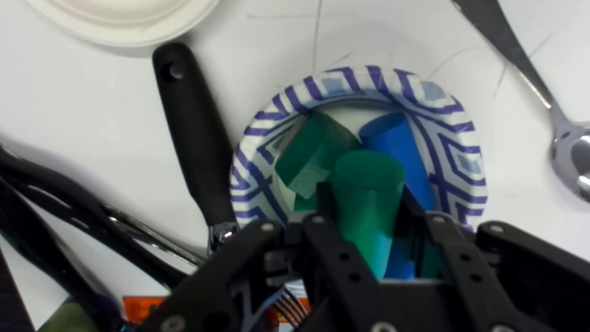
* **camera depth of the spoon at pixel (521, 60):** 20 cm
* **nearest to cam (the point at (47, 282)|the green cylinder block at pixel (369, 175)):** the green cylinder block at pixel (369, 175)
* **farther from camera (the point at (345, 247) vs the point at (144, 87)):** the point at (144, 87)
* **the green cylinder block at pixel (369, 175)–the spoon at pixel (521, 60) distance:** 13 cm
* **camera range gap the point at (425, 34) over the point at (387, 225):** 4 cm
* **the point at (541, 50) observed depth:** 20 cm
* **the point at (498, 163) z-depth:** 23 cm
